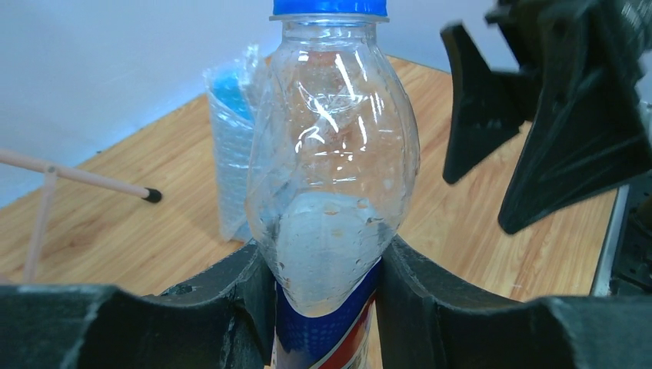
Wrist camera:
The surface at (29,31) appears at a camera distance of 17.8 inches.
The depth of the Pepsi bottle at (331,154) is 3.2 inches.
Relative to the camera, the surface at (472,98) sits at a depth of 9.7 inches.
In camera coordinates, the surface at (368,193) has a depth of 3.4 inches.
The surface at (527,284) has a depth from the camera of 14.6 inches.
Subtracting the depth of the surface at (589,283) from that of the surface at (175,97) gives 11.4 inches.
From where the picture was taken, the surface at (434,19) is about 28.6 inches away.
